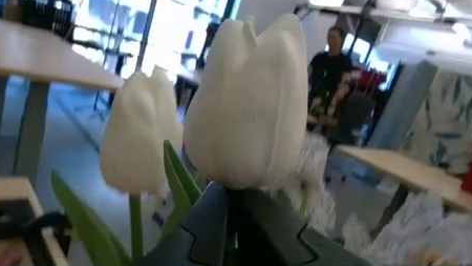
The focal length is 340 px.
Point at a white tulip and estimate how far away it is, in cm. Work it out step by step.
Pixel: (251, 102)
Edge pixels: (243, 189), (248, 21)
Size in the image = √((248 - 243)² + (189 - 21)²) = 168 px
Real size ≈ 4.9 cm
Depth = focal length × real size / size in the image = 340 × 4.9 / 168 = 9.9 cm
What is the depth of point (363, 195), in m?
3.905
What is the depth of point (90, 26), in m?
4.262
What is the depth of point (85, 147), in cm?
300.6
